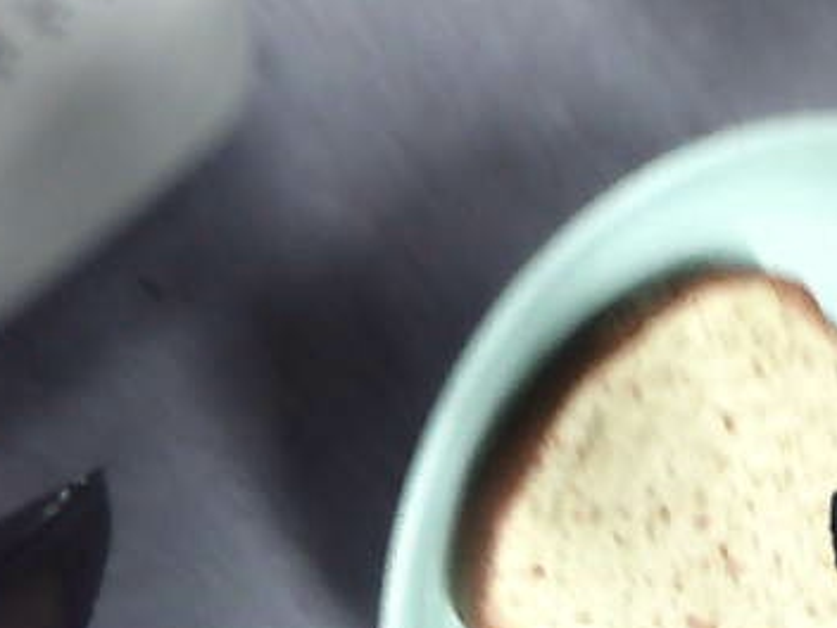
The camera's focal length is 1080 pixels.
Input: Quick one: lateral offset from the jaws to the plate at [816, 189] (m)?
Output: 0.066 meters to the right
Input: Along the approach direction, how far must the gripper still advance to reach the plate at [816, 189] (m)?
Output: about 0.088 meters
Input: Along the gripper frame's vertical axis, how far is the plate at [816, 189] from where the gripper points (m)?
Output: 0.015 meters up
